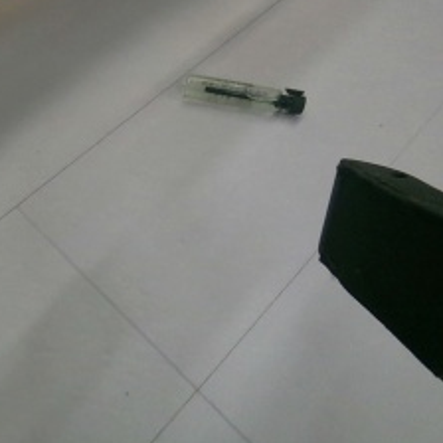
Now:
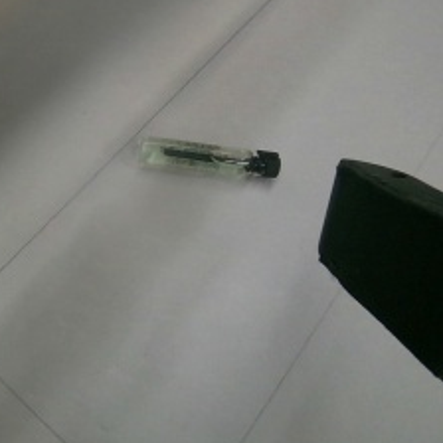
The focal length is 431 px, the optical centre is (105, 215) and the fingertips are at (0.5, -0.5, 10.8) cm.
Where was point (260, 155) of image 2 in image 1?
[288, 93]
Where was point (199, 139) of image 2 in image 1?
[236, 78]
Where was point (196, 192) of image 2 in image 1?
[231, 125]
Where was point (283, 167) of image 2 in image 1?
[308, 105]
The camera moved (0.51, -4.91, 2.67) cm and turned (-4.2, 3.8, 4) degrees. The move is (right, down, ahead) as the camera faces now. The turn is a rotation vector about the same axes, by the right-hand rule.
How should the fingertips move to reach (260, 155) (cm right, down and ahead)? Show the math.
In image 1: (288, 93)
Lens distortion: small
Corrected for the turn = (288, 93) rotated by (4.2, -3.8, -4) degrees = (249, 50)
Parallax in y = 50 − 155 = -105 px
Pixels from centre = 50 − 215 = -165 px
Depth = (focal length × move down − pixels from centre × move ahead) / parallax = (431 × (-4.91) − (-165) × 2.67) / (-105) = (-2116.21 − (-440.55)) / (-105) = -1675.66 / (-105) = 16.0 cm
Right of the camera = (x − centre x) × depth / focal length = (260 − 105) × 16.0 / 431 = 5.8 cm
Down from the camera = (y − centre y) × depth / focal length = (155 − 215) × 16.0 / 431 = -2.2 cm
Offset = (right, down, depth) − fingertips = (5.8, -2.2, 16.0) − (0.5, -0.5, 10.8) = (5.3, -1.7, 5.2) cm
Would the fingertips close on that exact spot? no
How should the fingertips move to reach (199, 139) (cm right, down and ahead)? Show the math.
In image 1: (236, 78)
Lens distortion: small
Corrected for the turn = (236, 78) rotated by (4.2, -3.8, -4) degrees = (197, 37)
Parallax in y = 37 − 139 = -102 px
Pixels from centre = 37 − 215 = -178 px
Depth = (focal length × move down − pixels from centre × move ahead) / parallax = (431 × (-4.91) − (-178) × 2.67) / (-102) = (-2116.21 − (-475.26)) / (-102) = -1640.95 / (-102) = 16.1 cm
Right of the camera = (x − centre x) × depth / focal length = (199 − 105) × 16.1 / 431 = 3.5 cm
Down from the camera = (y − centre y) × depth / focal length = (139 − 215) × 16.1 / 431 = -2.8 cm
Offset = (right, down, depth) − fingertips = (3.5, -2.8, 16.1) − (0.5, -0.5, 10.8) = (3.0, -2.3, 5.3) cm
Would the fingertips close on that exact spot? no
